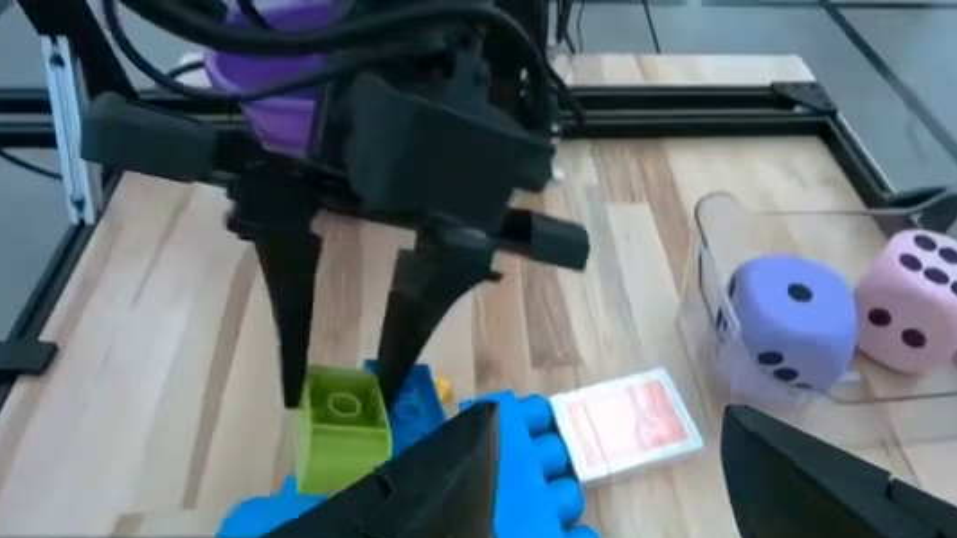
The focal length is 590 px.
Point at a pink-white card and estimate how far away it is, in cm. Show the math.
Pixel: (630, 423)
Opposite edges: (566, 440), (683, 406)
Size in the image = sqrt((683 - 566)^2 + (440 - 406)^2) = 122 px
Physical size ≈ 8.7 cm
Depth = focal length * physical size / size in the image = 590 * 8.7 / 122 = 42.1 cm
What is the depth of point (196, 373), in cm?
42.2
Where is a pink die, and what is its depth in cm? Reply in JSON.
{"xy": [921, 308], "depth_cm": 41.6}
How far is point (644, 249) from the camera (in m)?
0.534
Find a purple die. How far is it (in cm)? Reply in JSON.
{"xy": [792, 322], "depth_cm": 38.0}
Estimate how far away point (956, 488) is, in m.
0.408
